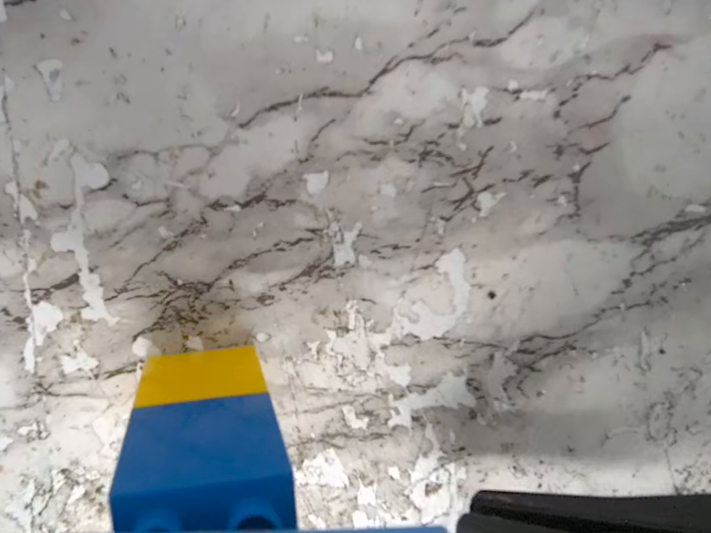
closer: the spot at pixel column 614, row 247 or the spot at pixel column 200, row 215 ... spot at pixel column 200, row 215
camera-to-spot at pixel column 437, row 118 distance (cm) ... 18
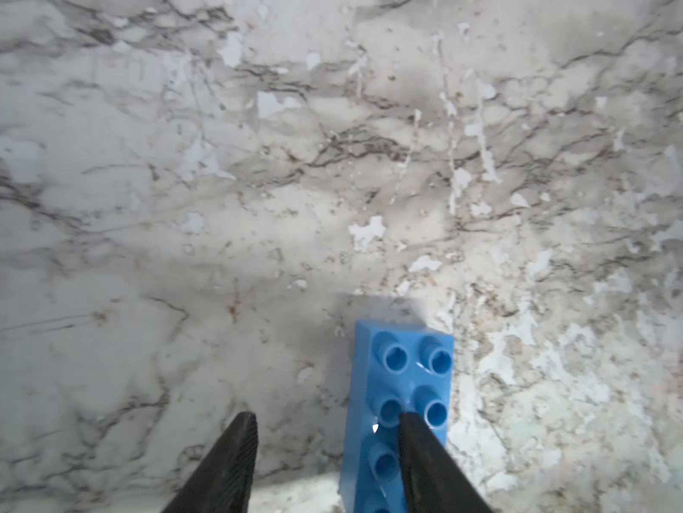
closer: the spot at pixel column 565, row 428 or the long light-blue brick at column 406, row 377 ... long light-blue brick at column 406, row 377
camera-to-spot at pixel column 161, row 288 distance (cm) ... 10
